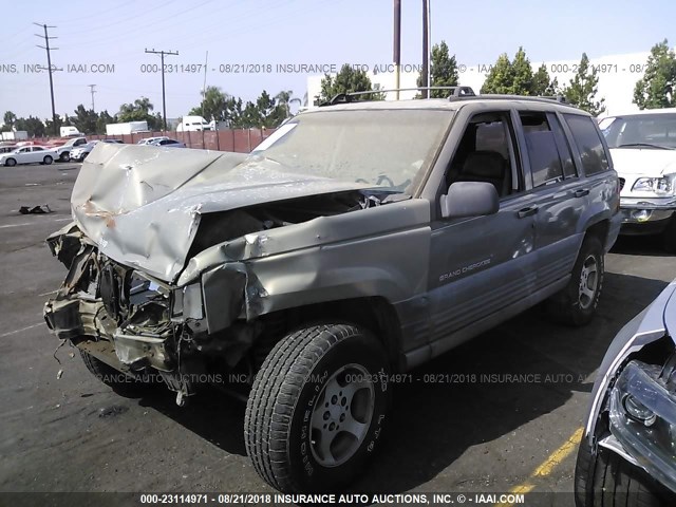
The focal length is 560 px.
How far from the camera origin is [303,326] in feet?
8.89

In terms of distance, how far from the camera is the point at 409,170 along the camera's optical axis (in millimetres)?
3377

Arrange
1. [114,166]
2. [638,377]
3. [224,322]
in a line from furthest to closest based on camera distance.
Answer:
[114,166] → [224,322] → [638,377]

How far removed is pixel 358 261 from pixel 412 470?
119cm

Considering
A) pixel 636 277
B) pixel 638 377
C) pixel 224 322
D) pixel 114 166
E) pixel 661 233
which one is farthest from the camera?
pixel 661 233

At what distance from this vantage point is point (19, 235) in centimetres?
986

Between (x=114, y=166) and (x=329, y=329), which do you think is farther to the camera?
(x=114, y=166)

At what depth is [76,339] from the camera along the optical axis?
3.29 m

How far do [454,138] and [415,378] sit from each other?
1.75 meters

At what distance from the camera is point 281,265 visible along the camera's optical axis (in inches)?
98.1

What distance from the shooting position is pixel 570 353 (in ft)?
14.7

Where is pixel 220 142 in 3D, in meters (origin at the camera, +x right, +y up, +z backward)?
(-10.00, 9.46, -47.16)

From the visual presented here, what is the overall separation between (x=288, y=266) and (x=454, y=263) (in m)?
1.26

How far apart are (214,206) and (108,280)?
2.74 ft

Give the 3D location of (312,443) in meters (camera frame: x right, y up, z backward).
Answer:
(-0.12, -0.91, -2.66)

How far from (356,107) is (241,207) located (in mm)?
1814

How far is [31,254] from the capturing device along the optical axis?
829 centimetres

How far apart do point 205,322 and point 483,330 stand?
2035mm

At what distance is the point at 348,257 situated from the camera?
8.91 feet

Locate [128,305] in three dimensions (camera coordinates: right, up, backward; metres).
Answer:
(-1.10, -0.28, -2.93)

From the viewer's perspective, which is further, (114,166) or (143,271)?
(114,166)

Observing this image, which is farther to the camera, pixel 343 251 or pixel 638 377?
pixel 343 251

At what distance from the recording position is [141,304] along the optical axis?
2803 millimetres
